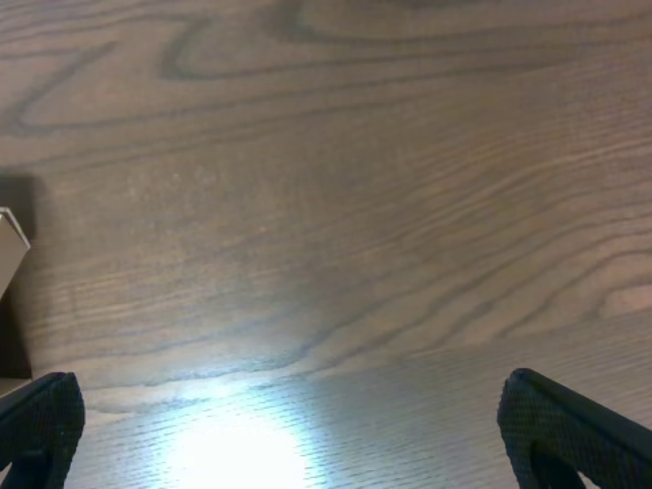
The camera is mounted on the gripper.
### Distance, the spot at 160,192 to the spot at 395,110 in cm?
about 19.0cm

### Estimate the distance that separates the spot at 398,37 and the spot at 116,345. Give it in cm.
about 32.1cm

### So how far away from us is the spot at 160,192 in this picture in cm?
about 33.1cm

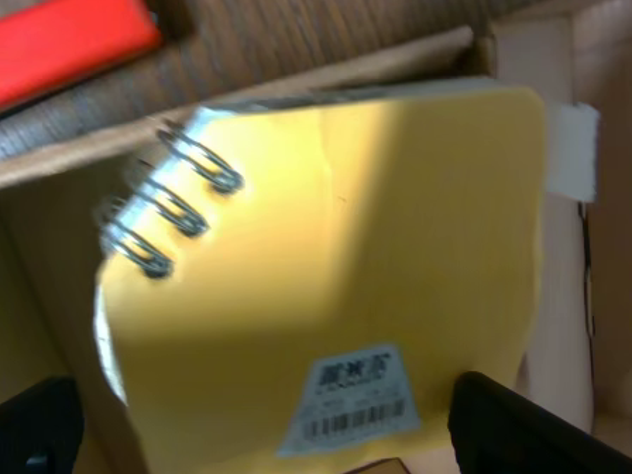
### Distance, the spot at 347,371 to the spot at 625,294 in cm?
about 18.9cm

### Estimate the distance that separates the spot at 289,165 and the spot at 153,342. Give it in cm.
about 3.7cm

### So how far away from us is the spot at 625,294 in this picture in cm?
about 22.1cm

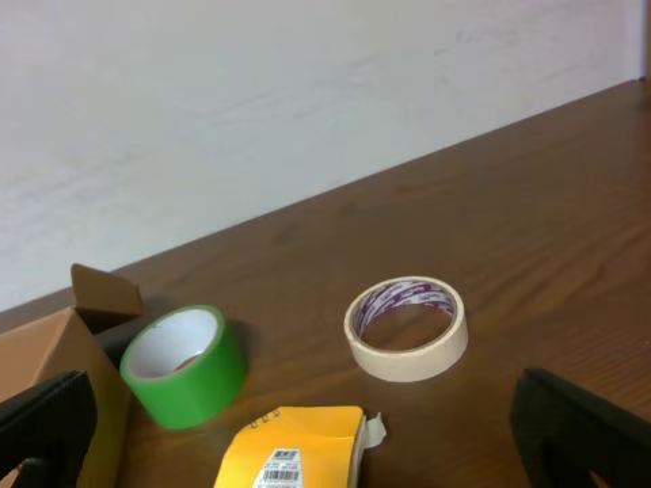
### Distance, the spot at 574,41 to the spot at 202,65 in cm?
about 49.2cm

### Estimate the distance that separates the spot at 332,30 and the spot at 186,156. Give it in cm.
about 24.5cm

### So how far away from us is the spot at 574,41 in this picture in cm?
about 60.3cm

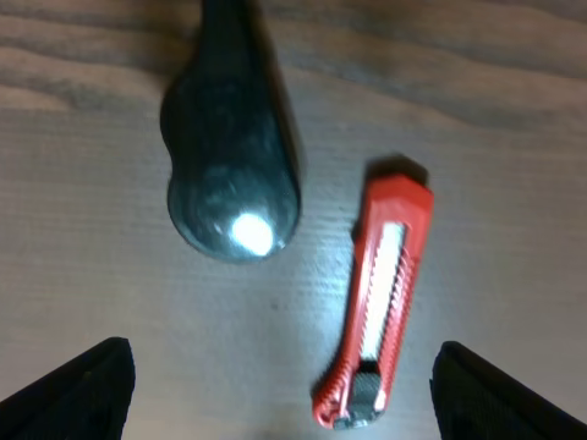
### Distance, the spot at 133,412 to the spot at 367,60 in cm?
about 22.0cm

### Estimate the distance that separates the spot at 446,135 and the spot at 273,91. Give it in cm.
about 6.2cm

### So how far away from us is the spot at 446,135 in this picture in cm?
about 14.0cm

